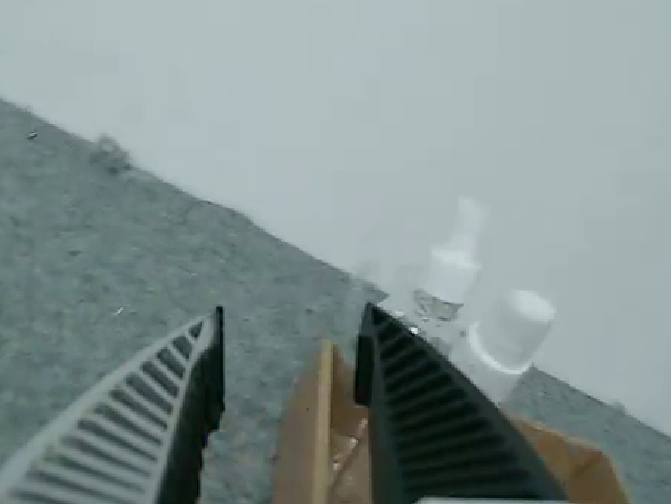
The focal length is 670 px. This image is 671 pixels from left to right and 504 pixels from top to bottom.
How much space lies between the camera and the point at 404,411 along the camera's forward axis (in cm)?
10.1

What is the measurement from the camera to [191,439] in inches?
4.13

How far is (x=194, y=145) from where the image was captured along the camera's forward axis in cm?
53.5

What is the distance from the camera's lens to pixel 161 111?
0.527 meters

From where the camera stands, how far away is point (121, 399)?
100mm

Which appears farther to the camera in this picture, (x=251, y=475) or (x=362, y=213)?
(x=362, y=213)

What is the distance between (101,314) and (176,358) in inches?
11.59

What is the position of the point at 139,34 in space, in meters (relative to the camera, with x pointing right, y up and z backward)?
(-0.150, 0.167, -0.503)

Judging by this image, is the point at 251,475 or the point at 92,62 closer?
the point at 251,475

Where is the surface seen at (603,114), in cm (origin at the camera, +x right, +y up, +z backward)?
(18.6, 9.6, -47.1)

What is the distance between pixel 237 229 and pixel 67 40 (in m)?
0.202

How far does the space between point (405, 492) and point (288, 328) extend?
352mm

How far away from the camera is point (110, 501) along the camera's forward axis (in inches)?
3.23

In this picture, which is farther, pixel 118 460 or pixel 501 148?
pixel 501 148

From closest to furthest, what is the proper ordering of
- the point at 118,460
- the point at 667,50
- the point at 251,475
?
the point at 118,460, the point at 251,475, the point at 667,50

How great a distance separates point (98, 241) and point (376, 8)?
0.248 meters

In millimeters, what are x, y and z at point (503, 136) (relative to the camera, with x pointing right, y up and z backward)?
(122, 84, -488)

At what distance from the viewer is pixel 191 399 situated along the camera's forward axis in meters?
0.106

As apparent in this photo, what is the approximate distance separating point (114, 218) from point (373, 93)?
0.207 metres

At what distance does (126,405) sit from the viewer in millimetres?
99

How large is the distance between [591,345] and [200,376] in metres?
0.514

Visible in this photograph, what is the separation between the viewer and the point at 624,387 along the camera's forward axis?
0.581 metres

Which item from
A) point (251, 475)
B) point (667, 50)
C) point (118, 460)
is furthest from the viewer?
point (667, 50)
